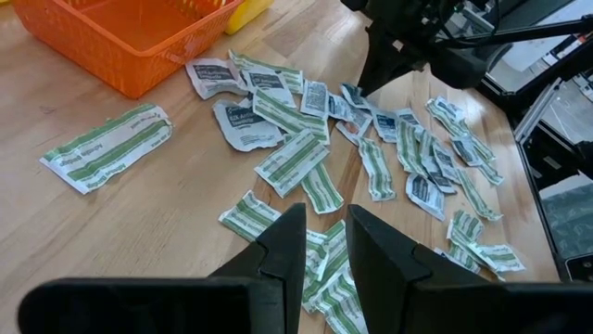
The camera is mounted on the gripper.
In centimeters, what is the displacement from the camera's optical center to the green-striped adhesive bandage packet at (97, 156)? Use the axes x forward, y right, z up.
(19.7, -13.3, 0.9)

